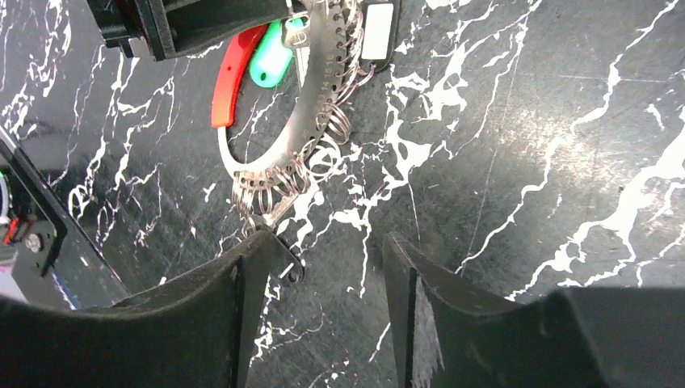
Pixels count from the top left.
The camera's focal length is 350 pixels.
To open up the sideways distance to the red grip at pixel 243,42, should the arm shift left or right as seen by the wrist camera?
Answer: right
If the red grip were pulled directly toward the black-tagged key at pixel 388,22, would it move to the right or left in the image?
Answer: right
